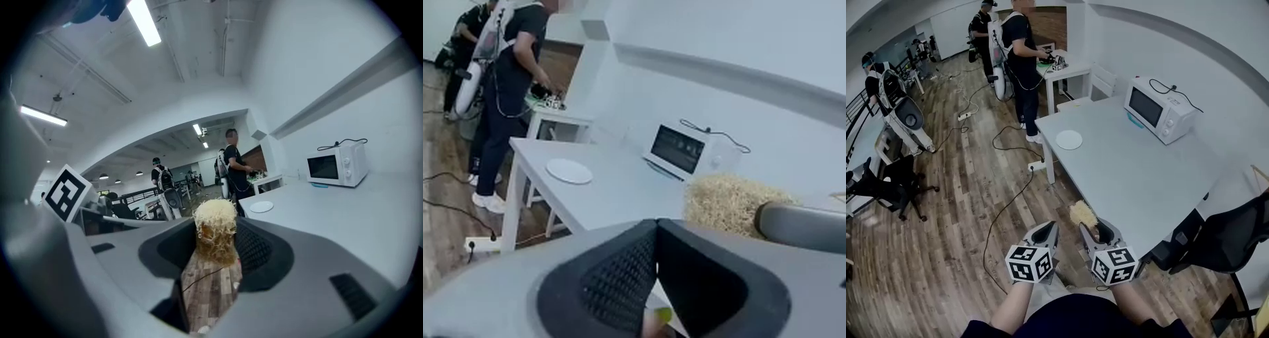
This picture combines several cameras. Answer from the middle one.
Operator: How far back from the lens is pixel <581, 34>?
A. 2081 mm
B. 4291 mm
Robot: A. 2081 mm
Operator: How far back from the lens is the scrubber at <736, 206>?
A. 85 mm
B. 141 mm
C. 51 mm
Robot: B. 141 mm
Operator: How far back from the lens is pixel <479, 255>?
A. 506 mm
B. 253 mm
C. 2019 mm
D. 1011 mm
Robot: D. 1011 mm
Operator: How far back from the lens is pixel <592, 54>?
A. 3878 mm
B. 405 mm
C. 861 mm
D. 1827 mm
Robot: D. 1827 mm
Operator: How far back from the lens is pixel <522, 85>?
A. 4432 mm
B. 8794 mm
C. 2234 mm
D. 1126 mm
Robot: D. 1126 mm
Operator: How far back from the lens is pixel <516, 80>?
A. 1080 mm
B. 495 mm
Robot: A. 1080 mm
